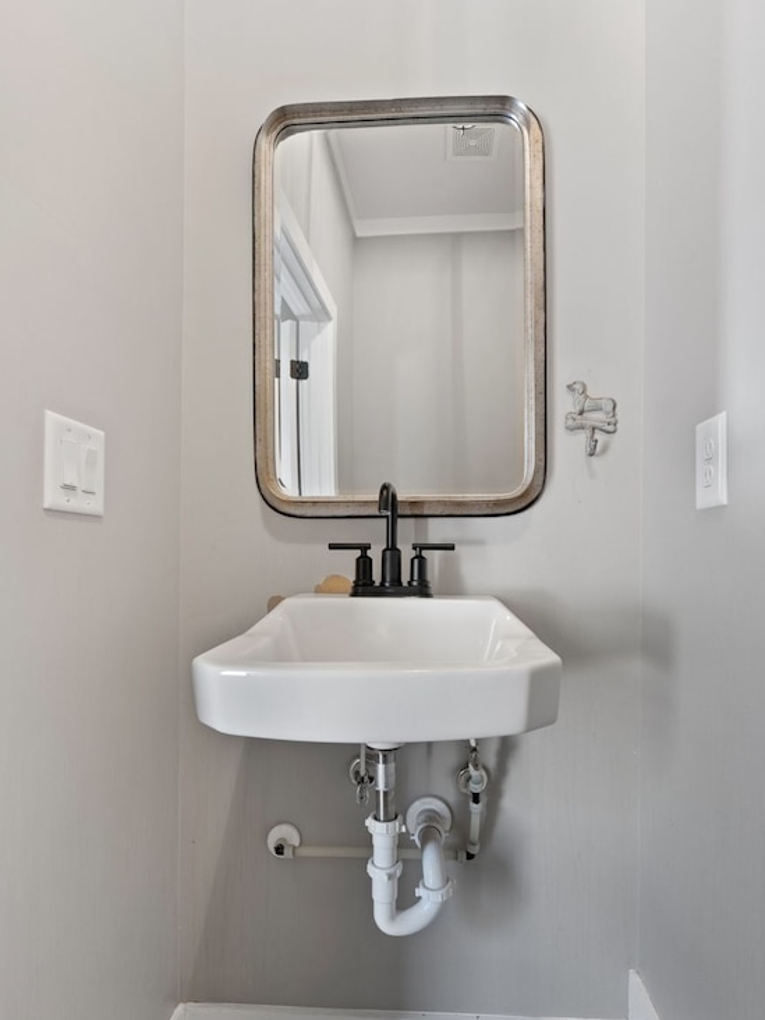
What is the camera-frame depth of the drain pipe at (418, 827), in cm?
91.8
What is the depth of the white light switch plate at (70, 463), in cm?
73.3
